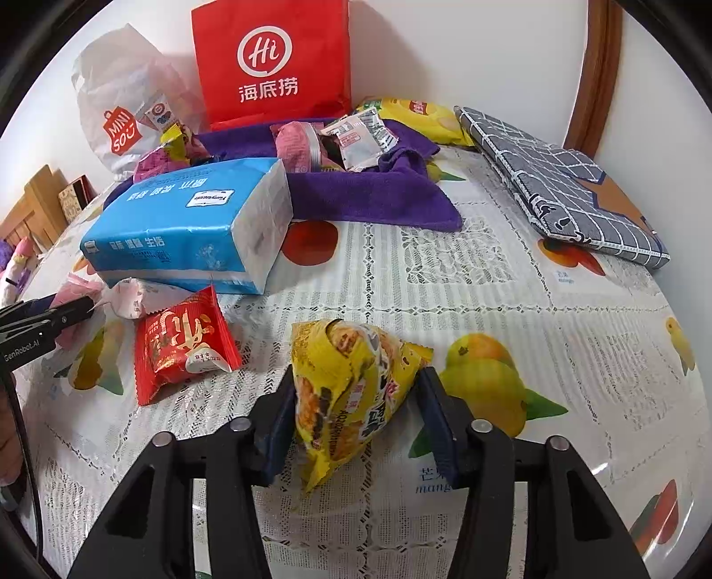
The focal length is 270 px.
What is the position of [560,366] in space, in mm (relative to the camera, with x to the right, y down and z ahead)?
(114, 36, 125)

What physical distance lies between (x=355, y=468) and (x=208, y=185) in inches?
6.47

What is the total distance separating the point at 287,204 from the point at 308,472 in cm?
17.4

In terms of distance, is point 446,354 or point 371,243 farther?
point 371,243

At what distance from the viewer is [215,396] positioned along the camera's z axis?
0.376ft

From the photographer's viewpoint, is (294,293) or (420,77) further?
(420,77)

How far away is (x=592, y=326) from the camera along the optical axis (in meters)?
0.140

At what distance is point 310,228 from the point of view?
0.198 m

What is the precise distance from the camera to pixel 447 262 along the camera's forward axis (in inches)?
6.97

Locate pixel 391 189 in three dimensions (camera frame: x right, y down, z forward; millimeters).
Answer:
(22, -82, 186)

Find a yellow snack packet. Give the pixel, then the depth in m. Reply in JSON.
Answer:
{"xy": [351, 392], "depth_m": 0.077}

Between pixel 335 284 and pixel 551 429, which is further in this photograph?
pixel 335 284

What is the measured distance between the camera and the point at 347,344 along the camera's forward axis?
0.077 meters

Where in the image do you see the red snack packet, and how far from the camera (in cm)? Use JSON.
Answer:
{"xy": [182, 343], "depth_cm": 10.9}

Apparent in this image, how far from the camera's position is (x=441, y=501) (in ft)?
0.270

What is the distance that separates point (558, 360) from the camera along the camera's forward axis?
0.127 metres

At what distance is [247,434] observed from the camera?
69 mm

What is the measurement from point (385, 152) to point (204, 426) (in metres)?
0.262

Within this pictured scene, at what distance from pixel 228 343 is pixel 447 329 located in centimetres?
11.2

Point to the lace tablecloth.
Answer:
(445,290)
